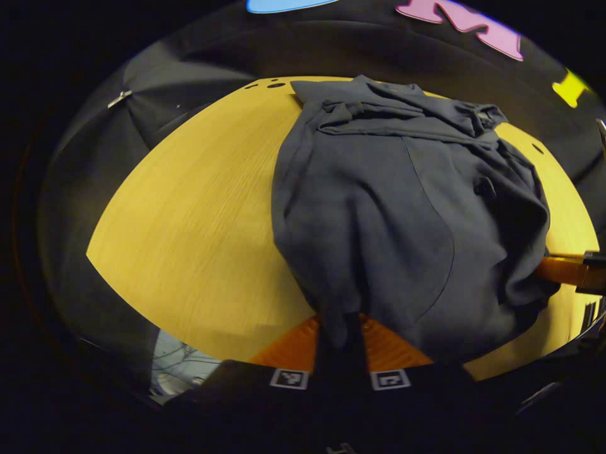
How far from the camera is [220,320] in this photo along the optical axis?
149 millimetres

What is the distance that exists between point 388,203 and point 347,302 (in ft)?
0.362

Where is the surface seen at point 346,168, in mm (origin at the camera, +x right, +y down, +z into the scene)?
(46, -74, 211)

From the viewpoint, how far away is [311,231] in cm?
18.1

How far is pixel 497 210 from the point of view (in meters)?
0.147

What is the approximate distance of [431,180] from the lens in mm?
188

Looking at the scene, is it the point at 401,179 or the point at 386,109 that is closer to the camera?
the point at 401,179

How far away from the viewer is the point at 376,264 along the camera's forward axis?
0.151 m

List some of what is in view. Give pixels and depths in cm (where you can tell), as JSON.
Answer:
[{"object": "metal clip", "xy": [120, 98]}, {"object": "dark grey garment", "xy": [393, 208], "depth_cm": 17.5}, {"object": "round yellow table", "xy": [190, 214], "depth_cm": 21.3}]

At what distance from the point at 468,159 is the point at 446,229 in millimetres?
149

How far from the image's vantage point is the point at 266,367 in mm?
69

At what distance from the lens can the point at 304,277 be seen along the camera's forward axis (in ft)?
0.524

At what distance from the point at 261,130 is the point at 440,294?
13.67 inches

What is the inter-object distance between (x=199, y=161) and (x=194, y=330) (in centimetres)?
25.4

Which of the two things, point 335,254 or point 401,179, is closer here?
point 335,254

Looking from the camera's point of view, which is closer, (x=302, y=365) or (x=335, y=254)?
(x=302, y=365)

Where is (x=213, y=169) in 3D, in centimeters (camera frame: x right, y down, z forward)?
(-12.8, -8.8, 25.1)

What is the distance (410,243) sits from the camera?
155 mm
